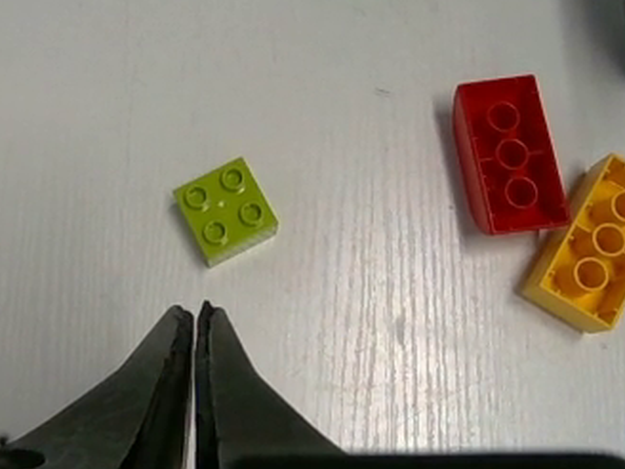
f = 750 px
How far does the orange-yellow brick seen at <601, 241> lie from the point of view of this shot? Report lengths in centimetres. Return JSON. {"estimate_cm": 31.1}
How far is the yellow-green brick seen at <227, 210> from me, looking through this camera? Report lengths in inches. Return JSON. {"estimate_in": 11.6}
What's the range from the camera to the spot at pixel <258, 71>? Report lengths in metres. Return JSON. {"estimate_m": 0.329}
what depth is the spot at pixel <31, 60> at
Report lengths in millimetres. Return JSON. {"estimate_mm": 321}
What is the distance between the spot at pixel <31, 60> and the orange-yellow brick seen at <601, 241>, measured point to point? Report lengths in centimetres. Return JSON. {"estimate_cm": 25.2}
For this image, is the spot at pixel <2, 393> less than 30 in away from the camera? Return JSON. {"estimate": true}
